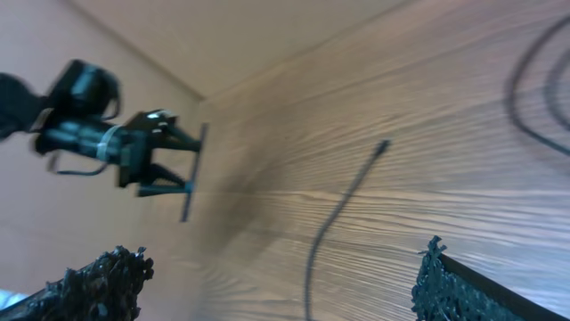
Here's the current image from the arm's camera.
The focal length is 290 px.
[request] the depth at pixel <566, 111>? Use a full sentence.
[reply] The z-distance from the camera to pixel <566, 111> is 0.282 m.
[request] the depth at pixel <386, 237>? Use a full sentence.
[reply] The z-distance from the camera to pixel <386, 237> is 0.351 m.
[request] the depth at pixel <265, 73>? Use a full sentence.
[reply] The z-distance from the camera to pixel <265, 73> is 0.828 m.
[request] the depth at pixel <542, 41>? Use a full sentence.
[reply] The z-distance from the camera to pixel <542, 41> is 0.330 m.
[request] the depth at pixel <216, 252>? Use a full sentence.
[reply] The z-distance from the camera to pixel <216, 252> is 0.582 m.
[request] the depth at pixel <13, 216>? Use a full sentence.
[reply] The z-distance from the camera to pixel <13, 216> is 0.752 m.
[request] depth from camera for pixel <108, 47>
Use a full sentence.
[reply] In camera coordinates, pixel <108, 47> has a depth of 0.921 m.
